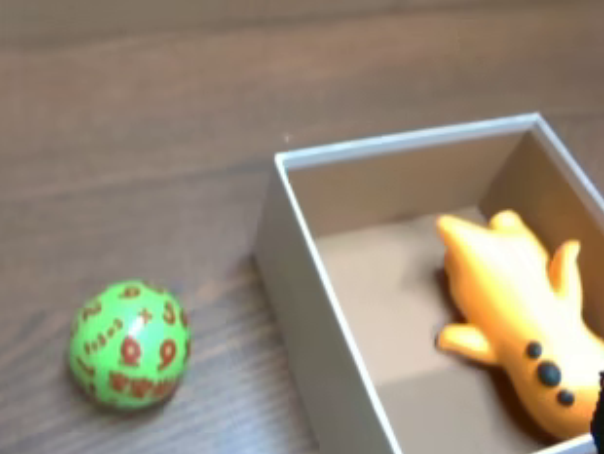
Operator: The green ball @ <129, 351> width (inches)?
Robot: 2.4
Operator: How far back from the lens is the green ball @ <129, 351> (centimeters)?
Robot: 31.5
